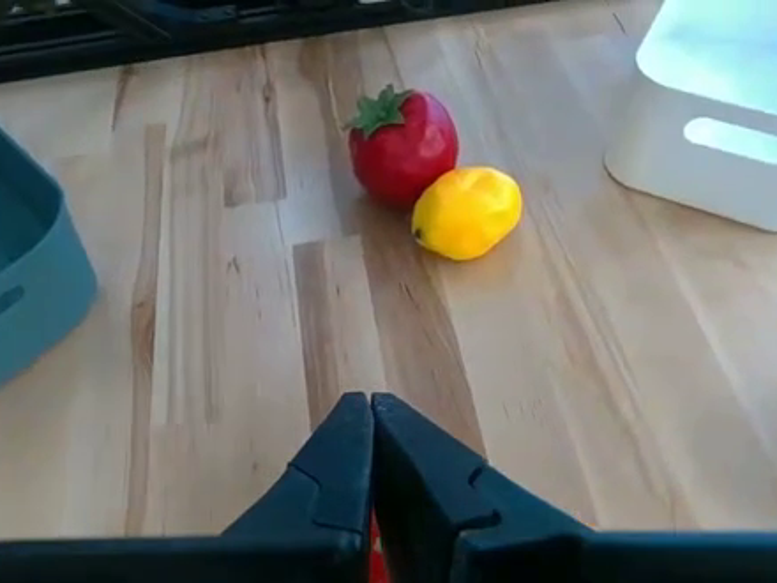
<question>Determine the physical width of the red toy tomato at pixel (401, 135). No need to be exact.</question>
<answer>About 0.07 m.</answer>
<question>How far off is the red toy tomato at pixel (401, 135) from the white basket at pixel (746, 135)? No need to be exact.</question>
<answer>It's about 0.18 m.</answer>
